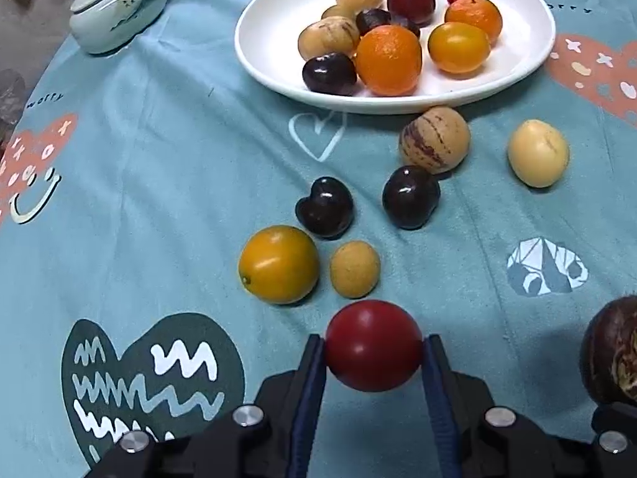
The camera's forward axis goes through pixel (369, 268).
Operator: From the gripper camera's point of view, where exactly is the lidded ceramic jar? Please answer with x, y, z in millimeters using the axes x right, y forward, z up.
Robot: (-288, 298, 275)
